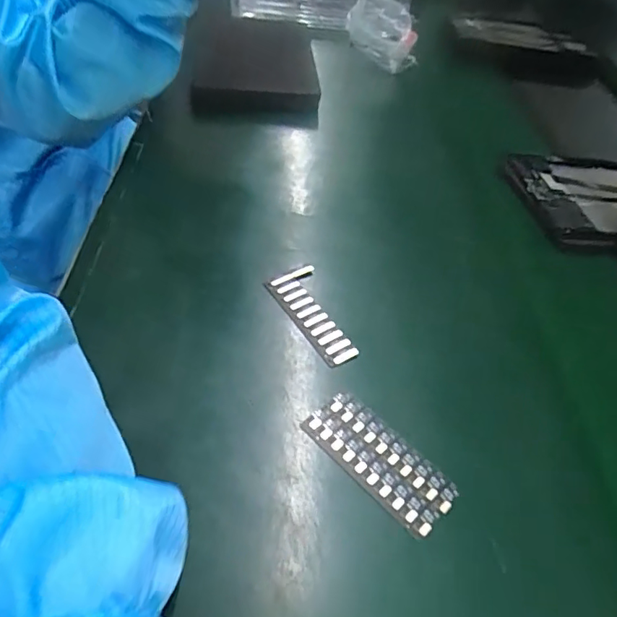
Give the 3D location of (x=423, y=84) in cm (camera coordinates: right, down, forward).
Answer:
(17.3, -33.7, 78.2)

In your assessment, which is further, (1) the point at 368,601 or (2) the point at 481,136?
(2) the point at 481,136

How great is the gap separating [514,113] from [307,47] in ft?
1.119

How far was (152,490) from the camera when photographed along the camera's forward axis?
24.6 centimetres

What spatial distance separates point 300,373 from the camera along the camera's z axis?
1.183ft

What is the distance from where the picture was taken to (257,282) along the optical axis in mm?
421

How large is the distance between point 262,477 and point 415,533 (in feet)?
0.308

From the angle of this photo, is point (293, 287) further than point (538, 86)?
No

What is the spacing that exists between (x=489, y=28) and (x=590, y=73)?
197 mm

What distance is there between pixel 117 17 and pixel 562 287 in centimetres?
47.6

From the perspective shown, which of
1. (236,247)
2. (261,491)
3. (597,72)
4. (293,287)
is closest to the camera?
(261,491)

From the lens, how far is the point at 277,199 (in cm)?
51.3

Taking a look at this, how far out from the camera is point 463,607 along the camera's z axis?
265mm

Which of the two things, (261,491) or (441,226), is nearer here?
(261,491)

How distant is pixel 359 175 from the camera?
524 mm

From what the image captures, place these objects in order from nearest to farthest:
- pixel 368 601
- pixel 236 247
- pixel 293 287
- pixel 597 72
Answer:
pixel 368 601
pixel 293 287
pixel 236 247
pixel 597 72

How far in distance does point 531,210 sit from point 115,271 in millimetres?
392

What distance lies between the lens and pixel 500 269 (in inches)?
18.52

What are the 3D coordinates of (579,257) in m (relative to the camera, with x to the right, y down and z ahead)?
(0.254, -0.048, 0.485)

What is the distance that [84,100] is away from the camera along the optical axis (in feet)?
1.615

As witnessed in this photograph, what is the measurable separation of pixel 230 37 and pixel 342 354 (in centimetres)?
67.3

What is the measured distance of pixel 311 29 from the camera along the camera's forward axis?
846mm

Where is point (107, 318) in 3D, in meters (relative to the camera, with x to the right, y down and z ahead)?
(-0.155, 0.008, 0.399)
